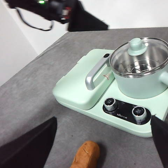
If the gripper were to line up with the lumpy orange-brown potato at (86, 156), would it shift left or right?
Answer:
left
Does the TCP fall short of the lumpy orange-brown potato at (86, 156) after 9 inches along its heading? Yes or no?
Answer:
no
Work out whether, in its camera frame, the gripper shifts up or down to point straight at the lumpy orange-brown potato at (86, 156).
Answer:
down
